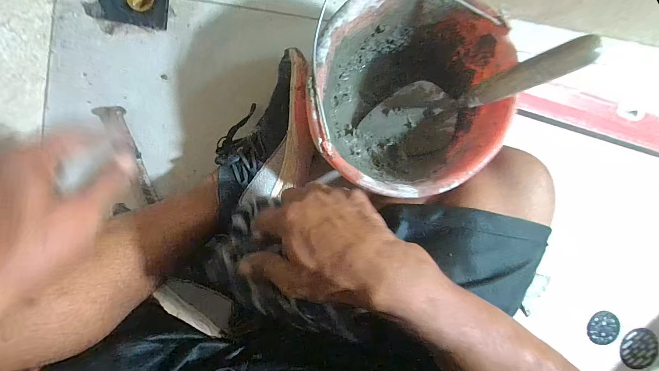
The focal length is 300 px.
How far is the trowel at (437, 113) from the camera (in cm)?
36.7
